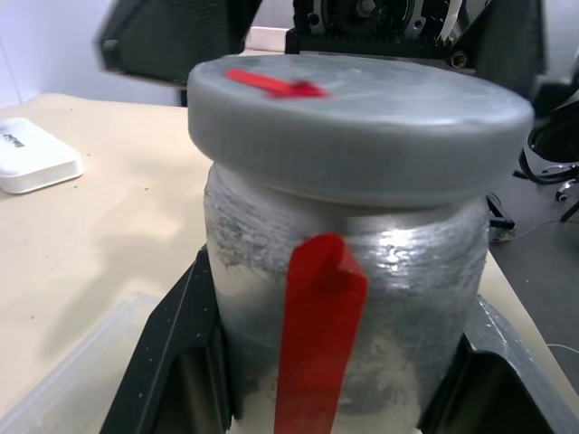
Looking at this photo, is the white case at (32, 154) or point (10, 396) farther from where the picture was taken? the white case at (32, 154)
Would you say point (332, 27) or point (16, 312) is farther from the camera? point (16, 312)
Kindly provide the distance between point (332, 27) and point (489, 377). In cm, please. 10.9 centimeters
I'm trying to figure out how much farther back point (17, 325) is than point (420, 299). Any idea (cm)? 15.8 centimeters
From the camera's point of view, is point (489, 377) more than 3 centimeters away? Write 1 for yes and 0 for no. 1
Tell me how far into the scene point (556, 104) sits, measured from the camera. In cm, please. 6.6 centimeters
How much distance lies between point (420, 299) and the white case at (32, 154), point to point (cm)? 42.0 centimeters
Please estimate how far point (10, 396) lies from point (556, 104). In cm, please. 24.0 centimeters
